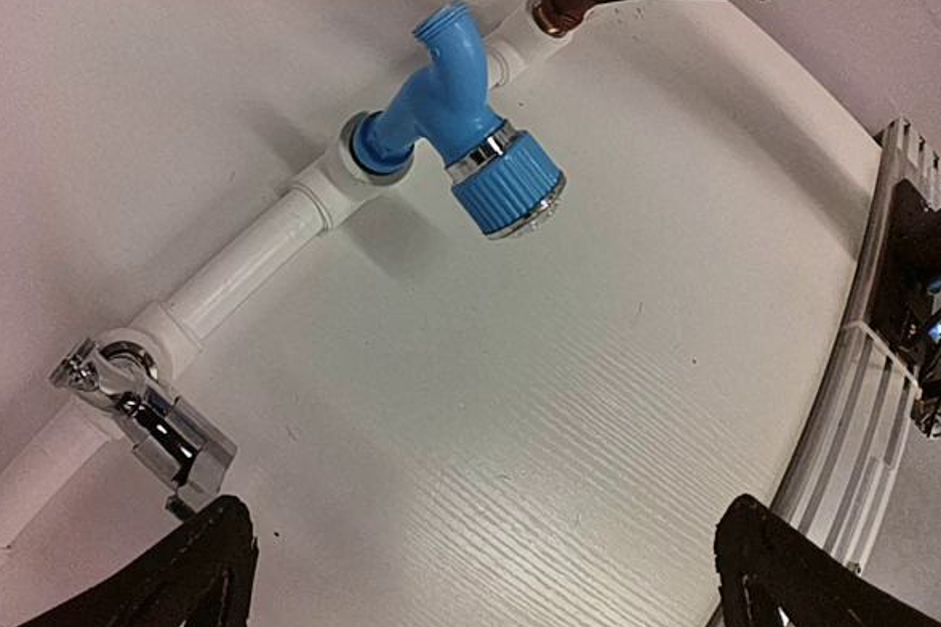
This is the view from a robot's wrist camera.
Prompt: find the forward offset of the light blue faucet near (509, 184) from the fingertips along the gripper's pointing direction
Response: 12.2cm

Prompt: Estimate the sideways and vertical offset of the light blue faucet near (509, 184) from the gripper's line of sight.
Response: right 0.6cm and up 2.7cm

